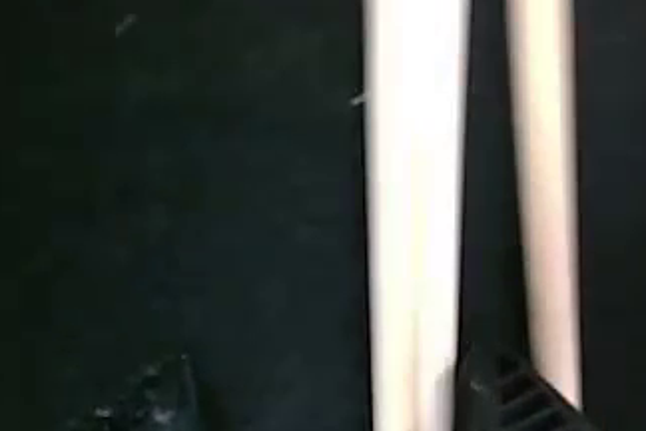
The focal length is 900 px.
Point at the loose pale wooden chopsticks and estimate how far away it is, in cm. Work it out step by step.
Pixel: (419, 198)
Edge pixels: (367, 252), (459, 252)
Size in the image = 459 - 367 = 92 px
Physical size: about 1.2 cm
Depth = focal length * physical size / size in the image = 900 * 1.2 / 92 = 11.7 cm
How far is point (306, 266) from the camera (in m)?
0.12
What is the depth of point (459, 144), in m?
0.12
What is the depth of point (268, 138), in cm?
11.3
